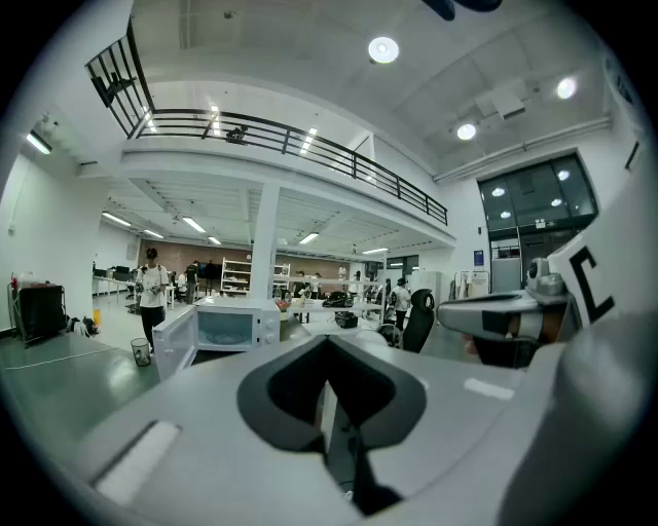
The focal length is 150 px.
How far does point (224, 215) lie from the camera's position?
10.899 feet

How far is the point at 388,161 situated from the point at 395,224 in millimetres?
1864

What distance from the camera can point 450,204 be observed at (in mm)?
4146

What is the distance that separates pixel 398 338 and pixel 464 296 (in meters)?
3.861

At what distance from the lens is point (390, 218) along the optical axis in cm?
261.2

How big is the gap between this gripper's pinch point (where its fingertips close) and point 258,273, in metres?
1.726

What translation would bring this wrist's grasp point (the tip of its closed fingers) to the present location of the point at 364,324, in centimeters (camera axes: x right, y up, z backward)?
(65.8, -104.4, -251.3)

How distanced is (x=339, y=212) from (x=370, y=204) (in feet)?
2.570

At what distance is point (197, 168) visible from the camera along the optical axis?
135.7 centimetres

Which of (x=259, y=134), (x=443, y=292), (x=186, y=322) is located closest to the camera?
(x=186, y=322)

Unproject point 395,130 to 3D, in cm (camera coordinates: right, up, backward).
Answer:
(177.7, 344.9, -313.4)

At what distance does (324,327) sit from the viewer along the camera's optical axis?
245.6cm

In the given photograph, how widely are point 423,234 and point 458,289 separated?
6.877ft

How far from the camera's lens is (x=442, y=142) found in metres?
3.279

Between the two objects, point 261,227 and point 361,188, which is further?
point 361,188

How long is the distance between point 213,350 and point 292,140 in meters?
2.936

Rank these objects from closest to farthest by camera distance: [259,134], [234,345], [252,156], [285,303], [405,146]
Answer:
[234,345] → [285,303] → [252,156] → [259,134] → [405,146]

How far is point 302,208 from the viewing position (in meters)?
2.937

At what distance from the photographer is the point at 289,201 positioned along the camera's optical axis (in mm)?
2695

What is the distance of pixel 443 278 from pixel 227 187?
5911 mm

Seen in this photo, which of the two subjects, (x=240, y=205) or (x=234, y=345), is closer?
(x=234, y=345)

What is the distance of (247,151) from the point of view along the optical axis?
1.532 metres

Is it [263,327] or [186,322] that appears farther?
[263,327]

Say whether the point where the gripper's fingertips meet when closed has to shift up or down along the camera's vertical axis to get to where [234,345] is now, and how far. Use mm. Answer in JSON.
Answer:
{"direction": "down", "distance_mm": 355}

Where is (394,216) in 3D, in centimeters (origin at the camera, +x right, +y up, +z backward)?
(123.4, 86.0, -266.1)

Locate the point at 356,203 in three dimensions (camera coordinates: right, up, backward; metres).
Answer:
(0.450, 0.914, -2.291)

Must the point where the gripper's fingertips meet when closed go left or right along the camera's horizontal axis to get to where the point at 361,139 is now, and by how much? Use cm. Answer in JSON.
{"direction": "right", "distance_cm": 90.4}
